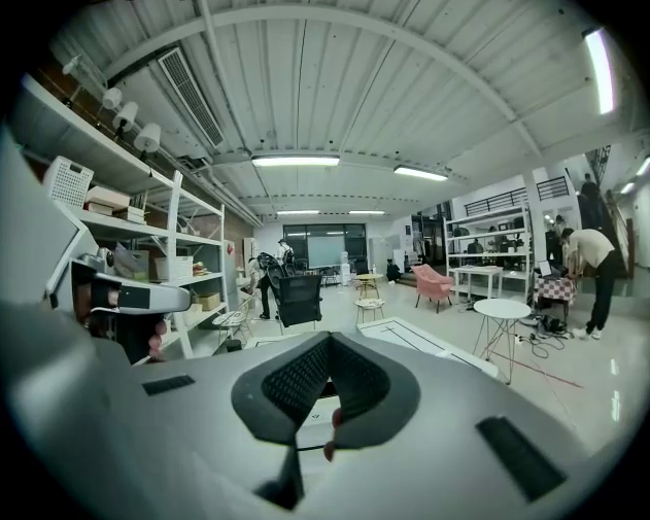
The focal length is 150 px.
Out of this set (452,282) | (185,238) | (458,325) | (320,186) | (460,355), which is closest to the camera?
(460,355)

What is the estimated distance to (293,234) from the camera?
536.6 cm

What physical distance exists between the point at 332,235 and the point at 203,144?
4456 mm

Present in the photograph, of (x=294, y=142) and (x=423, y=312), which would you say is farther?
(x=423, y=312)

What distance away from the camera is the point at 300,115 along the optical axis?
1.50 m

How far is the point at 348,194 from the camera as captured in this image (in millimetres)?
4108

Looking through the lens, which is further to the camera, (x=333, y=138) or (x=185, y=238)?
(x=333, y=138)

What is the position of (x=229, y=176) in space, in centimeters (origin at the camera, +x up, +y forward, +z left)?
(172.8, 273.2, 200.8)

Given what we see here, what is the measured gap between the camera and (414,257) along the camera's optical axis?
5458mm

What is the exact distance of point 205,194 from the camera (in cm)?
264.3

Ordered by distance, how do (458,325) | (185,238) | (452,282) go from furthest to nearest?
(452,282) > (458,325) > (185,238)

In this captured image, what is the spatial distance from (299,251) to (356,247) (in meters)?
2.04

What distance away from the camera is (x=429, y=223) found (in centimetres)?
546.1

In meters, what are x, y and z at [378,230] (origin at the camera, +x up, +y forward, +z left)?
(1.057, 5.263, -1.891)

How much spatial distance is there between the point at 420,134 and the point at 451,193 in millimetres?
2824

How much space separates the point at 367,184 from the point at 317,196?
1414mm

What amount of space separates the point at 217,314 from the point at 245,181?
2761 millimetres

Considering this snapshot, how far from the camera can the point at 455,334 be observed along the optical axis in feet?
5.38

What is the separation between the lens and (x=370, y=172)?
2.95m

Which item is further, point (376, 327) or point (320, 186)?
point (320, 186)

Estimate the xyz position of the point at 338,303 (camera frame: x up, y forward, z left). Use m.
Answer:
(-1.078, 3.784, -0.330)

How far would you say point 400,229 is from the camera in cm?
531.7

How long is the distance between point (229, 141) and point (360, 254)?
15.807 feet
